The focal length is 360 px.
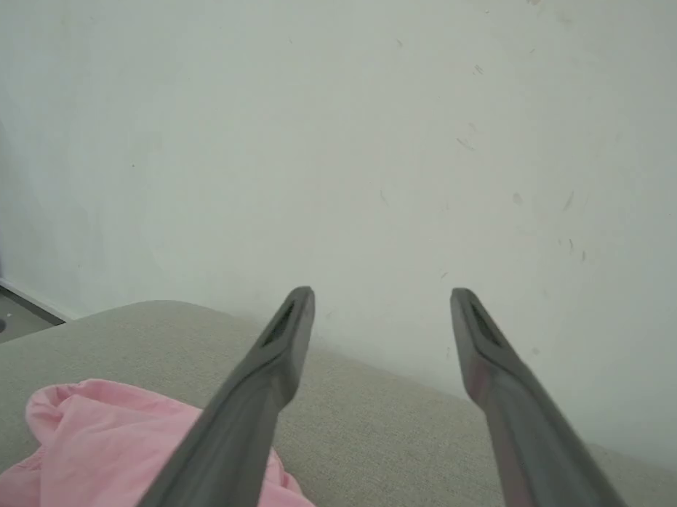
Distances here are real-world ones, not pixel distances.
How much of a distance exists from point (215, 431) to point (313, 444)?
270 millimetres

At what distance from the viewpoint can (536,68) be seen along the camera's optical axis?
0.436m

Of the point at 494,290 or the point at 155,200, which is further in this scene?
the point at 155,200

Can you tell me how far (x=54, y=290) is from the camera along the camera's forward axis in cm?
122.1

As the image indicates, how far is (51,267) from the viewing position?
1195 millimetres

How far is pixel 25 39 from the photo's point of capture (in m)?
1.033

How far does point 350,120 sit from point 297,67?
0.132 m

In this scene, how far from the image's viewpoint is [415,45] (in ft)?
1.691

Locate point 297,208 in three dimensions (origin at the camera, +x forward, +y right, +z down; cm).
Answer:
(66.8, -7.0, -8.0)

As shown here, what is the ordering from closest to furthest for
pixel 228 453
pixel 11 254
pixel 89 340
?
pixel 228 453, pixel 89 340, pixel 11 254

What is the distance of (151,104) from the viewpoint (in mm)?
815

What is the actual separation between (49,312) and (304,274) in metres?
1.070

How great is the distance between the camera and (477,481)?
0.277 m

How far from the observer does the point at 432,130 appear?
0.516m

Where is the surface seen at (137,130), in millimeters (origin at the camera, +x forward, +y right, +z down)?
(853, -431, -265)

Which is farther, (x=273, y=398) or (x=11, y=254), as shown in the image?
(x=11, y=254)

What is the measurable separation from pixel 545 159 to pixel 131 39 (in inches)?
33.10
